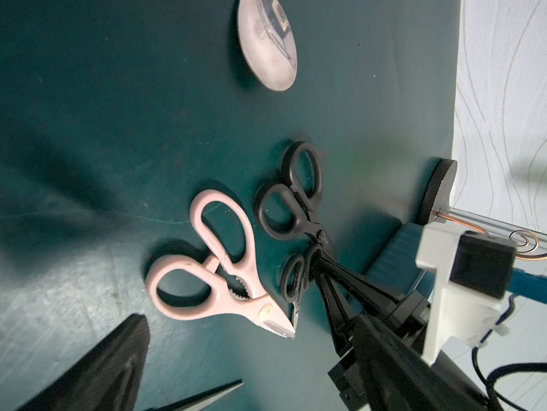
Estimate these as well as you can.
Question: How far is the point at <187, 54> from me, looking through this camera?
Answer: 105 millimeters

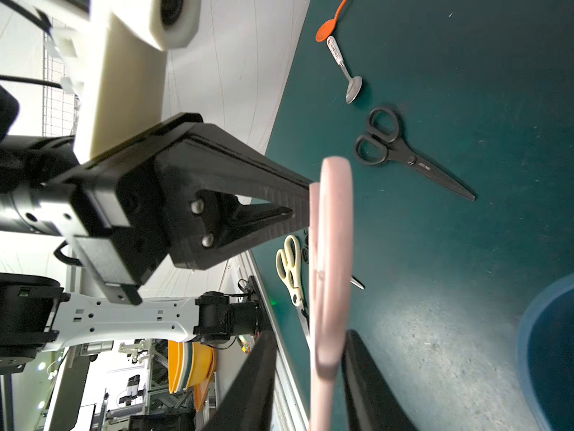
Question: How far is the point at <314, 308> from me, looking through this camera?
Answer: 78 millimeters

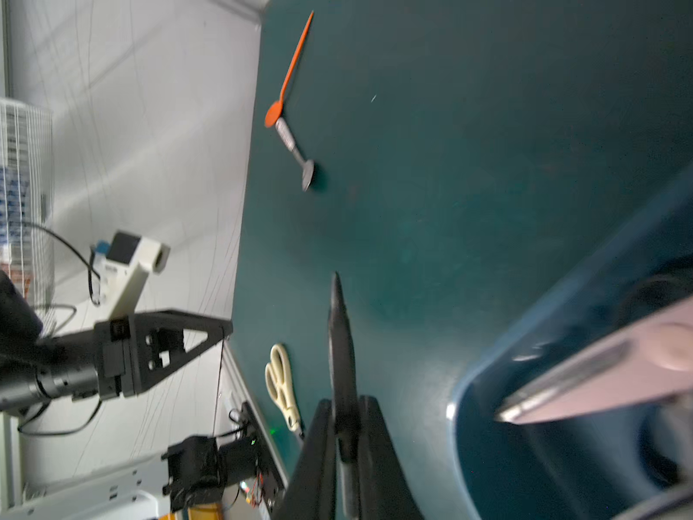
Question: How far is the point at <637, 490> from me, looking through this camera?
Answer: 150 millimeters

